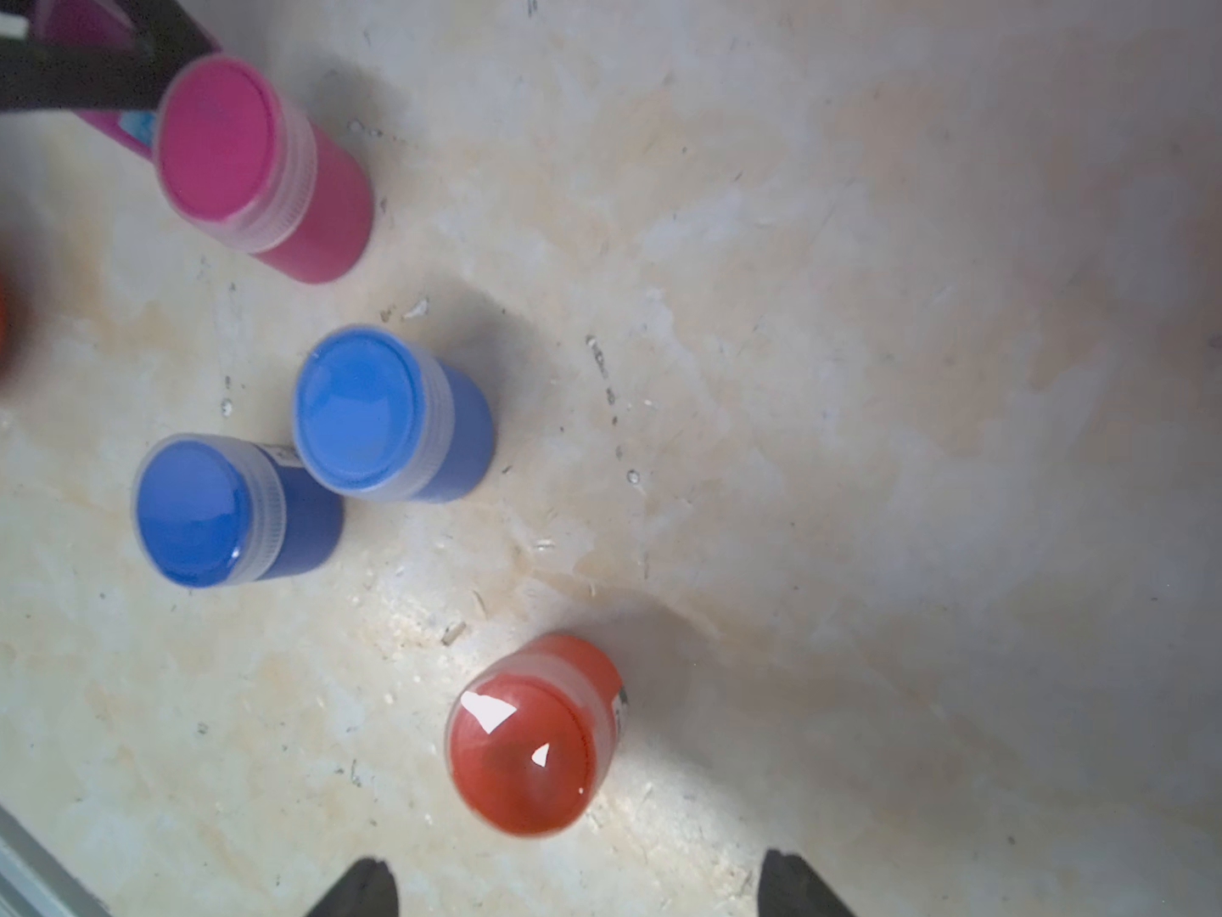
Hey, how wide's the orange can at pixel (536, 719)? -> 3.1 cm.
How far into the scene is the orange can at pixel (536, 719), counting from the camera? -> 10.9 cm.
